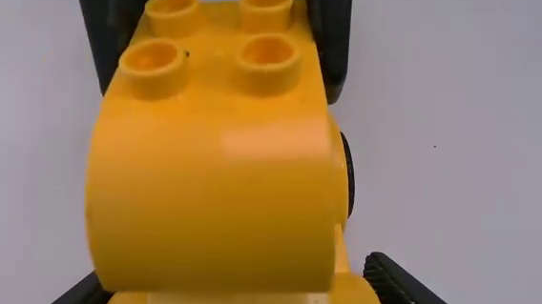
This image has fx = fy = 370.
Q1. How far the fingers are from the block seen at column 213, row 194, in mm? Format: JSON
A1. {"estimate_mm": 52}

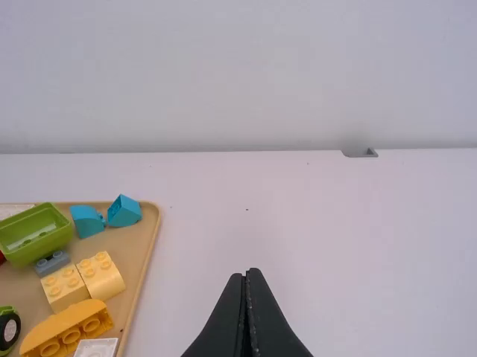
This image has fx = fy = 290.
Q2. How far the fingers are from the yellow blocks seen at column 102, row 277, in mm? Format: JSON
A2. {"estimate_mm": 254}

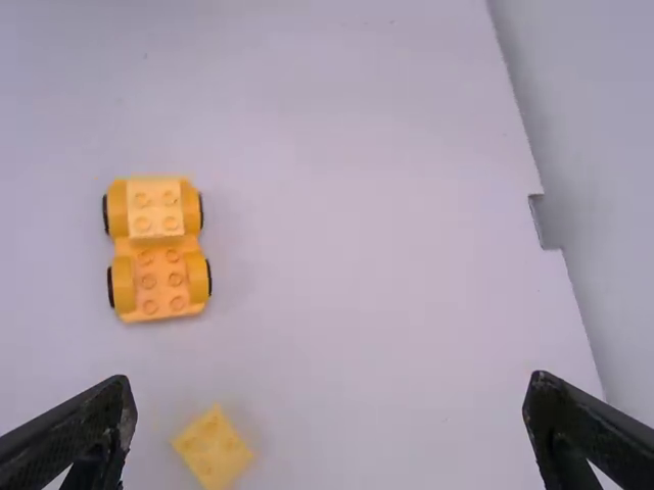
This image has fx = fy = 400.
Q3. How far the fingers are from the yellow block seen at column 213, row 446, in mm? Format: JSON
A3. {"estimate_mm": 186}

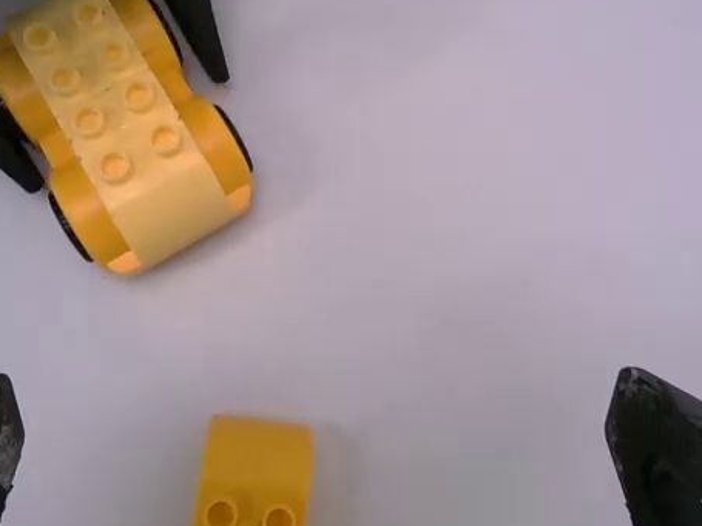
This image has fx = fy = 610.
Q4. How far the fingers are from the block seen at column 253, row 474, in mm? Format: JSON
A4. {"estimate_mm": 89}

